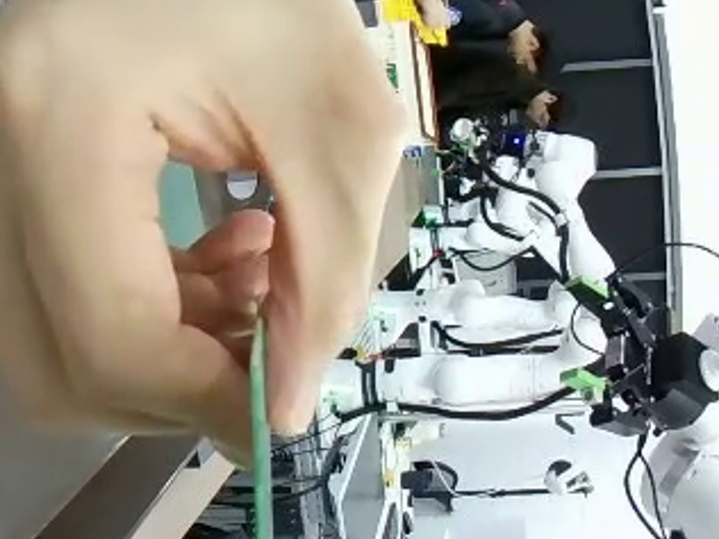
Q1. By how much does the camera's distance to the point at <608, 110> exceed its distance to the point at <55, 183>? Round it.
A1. roughly 5.15 meters

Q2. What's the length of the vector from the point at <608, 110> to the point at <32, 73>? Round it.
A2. roughly 5.54 meters

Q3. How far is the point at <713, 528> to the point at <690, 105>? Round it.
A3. roughly 5.03 meters

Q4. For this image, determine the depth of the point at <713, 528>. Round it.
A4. roughly 0.73 meters

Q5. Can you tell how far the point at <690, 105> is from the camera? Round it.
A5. roughly 5.19 meters

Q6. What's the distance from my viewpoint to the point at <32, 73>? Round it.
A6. roughly 0.16 meters

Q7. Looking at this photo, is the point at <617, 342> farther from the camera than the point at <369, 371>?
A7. no

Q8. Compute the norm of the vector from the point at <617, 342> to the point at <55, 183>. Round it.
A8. roughly 0.69 meters

